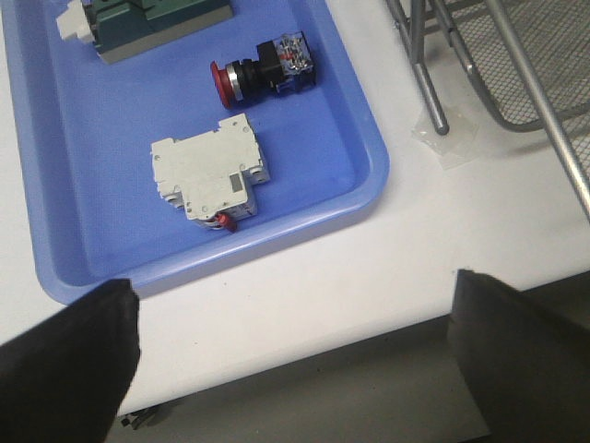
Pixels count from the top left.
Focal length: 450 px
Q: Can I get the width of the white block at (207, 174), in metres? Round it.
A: approximately 0.08 metres
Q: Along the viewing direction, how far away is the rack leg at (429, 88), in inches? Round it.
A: approximately 13 inches
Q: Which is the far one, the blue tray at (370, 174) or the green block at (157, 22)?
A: the green block
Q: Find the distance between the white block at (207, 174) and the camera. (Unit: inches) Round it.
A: approximately 12 inches
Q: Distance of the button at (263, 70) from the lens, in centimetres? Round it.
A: approximately 34 centimetres
